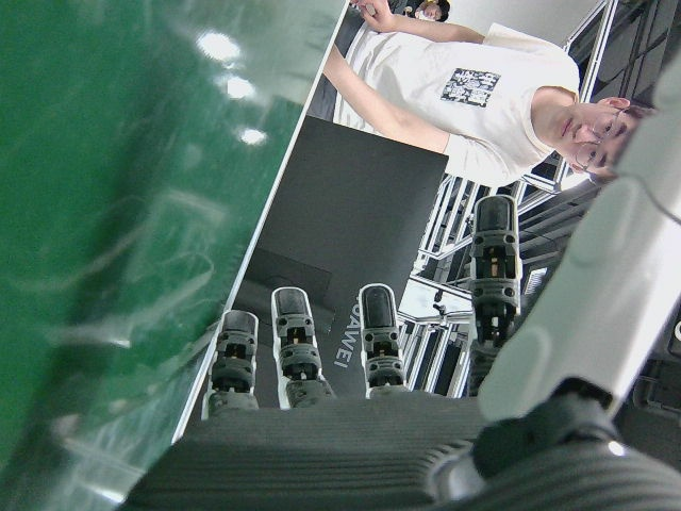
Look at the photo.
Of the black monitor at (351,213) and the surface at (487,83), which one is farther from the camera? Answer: surface at (487,83)
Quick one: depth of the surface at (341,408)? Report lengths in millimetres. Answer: 92
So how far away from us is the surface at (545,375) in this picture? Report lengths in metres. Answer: 0.07
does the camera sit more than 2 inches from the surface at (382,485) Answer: yes
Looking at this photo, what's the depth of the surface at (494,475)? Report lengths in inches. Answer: 3
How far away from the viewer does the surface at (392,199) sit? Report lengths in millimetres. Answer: 687
